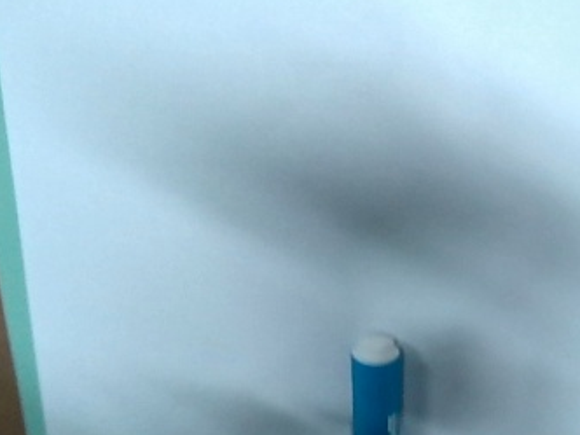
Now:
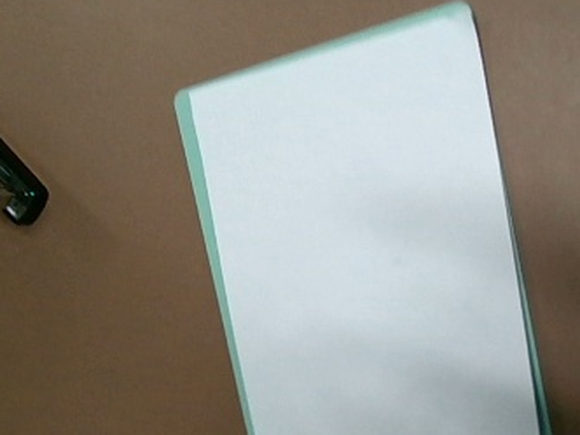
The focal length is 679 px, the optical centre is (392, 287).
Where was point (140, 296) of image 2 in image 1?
out of view
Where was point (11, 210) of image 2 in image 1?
out of view
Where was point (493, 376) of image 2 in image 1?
out of view
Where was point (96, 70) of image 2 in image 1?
out of view
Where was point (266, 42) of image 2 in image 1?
out of view
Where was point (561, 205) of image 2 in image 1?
out of view
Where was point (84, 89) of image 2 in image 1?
out of view
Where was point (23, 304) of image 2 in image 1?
out of view
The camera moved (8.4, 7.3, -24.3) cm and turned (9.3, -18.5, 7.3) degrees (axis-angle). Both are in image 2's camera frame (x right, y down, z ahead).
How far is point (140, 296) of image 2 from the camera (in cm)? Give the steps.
Same point in image 1: out of view, so can't triangulate
Estimated depth ~ 52.3 cm
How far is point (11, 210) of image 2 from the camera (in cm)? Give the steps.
Same point in image 1: out of view, so can't triangulate
Estimated depth ~ 53.5 cm
